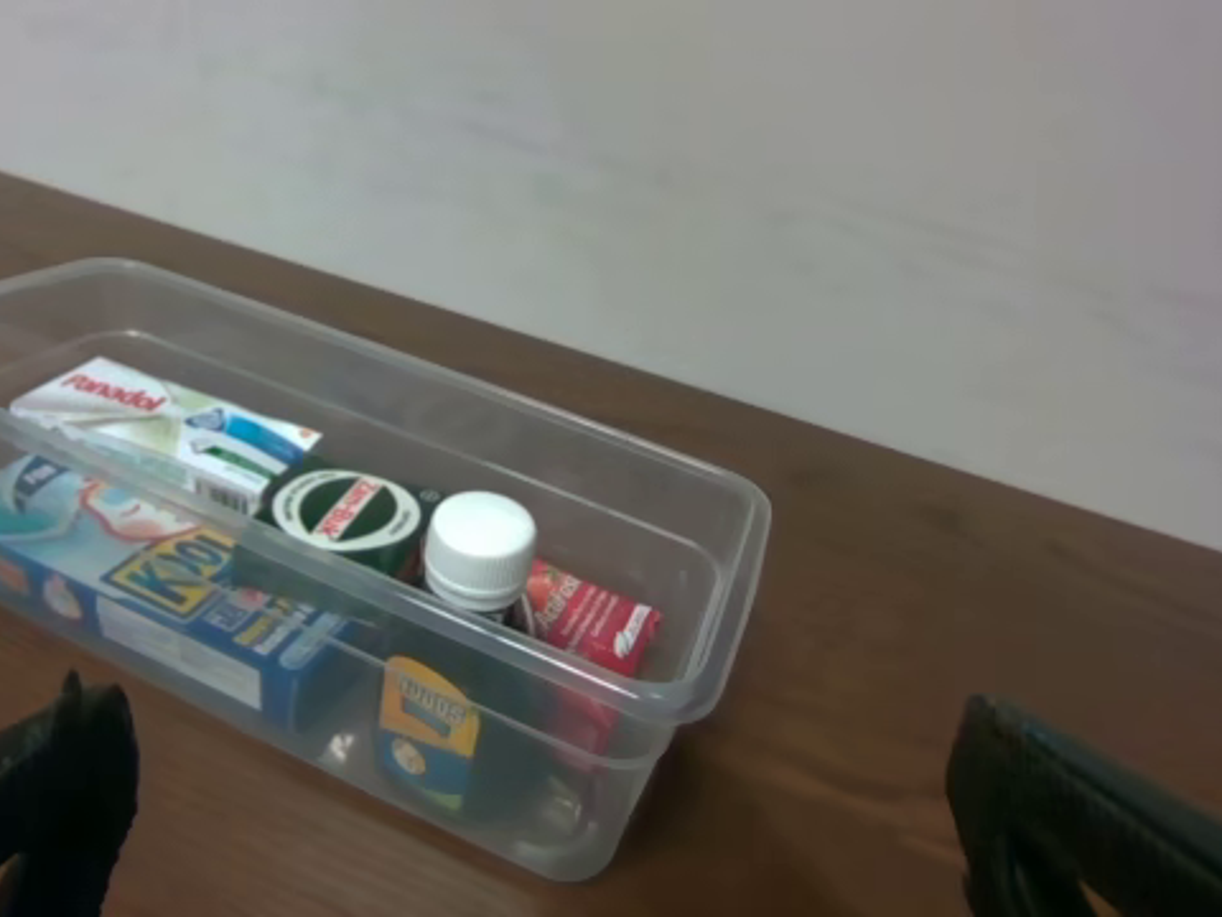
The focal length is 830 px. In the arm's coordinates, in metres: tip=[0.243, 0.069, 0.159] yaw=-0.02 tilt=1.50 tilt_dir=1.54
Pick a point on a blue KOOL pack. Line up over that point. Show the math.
Blue KOOL pack: pixel (42, 533)
Going straight down, the gripper lands: below the picture
Gap right in the picture ≈ -0.164 m
Gap up in the picture ≈ 0.175 m
Picture right, in the arm's axes = (cos(yaw), sin(yaw)) = (cos(-0.02), sin(-0.02)) = (1.000, -0.020)
Picture up, in the arm's axes = (-sin(yaw), cos(yaw)) = (0.020, 1.000)
Move = gap right · picture right + gap up · picture up = -0.164 · (1.000, -0.020) + 0.175 · (0.020, 1.000) = (-0.161, 0.178) m
Goal = tip + move = (0.243, 0.069) + (-0.161, 0.178) = (0.082, 0.247) m
Length of the move = √((-0.161)² + 0.178²) = 0.240 m
Lined up to begin with (within 0.02 m)? 0.240 ≥ 0.02, so no
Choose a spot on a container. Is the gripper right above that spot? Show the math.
Container: pixel (653, 520)
Going straight down, the gripper lands: below the picture
Gap right in the picture ≈ 0.058 m
Gap up in the picture ≈ 0.210 m
Picture right, in the arm's axes = (cos(yaw), sin(yaw)) = (cos(-0.02), sin(-0.02)) = (1.000, -0.020)
Picture up, in the arm's axes = (-sin(yaw), cos(yaw)) = (0.020, 1.000)
Move = gap right · picture right + gap up · picture up = 0.058 · (1.000, -0.020) + 0.210 · (0.020, 1.000) = (0.062, 0.209) m
Goal = tip + move = (0.243, 0.069) + (0.062, 0.209) = (0.305, 0.278) m
Length of the move = √(0.062² + 0.209²) = 0.218 m
Lined up (within 0.02 m)? 0.218 ≥ 0.02, so no
